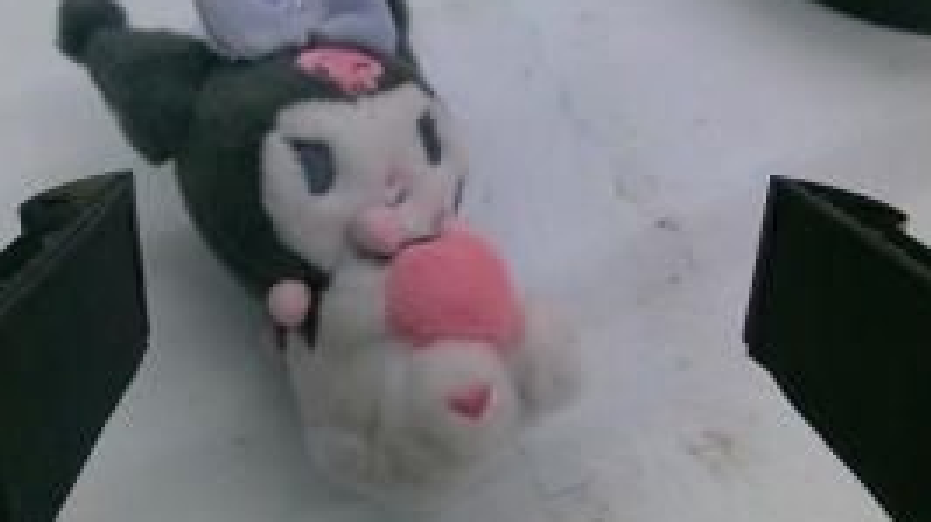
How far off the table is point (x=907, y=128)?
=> About 0.0 cm
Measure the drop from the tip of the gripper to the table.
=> About 8.9 cm
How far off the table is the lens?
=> About 19.5 cm
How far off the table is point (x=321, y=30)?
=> About 5.2 cm
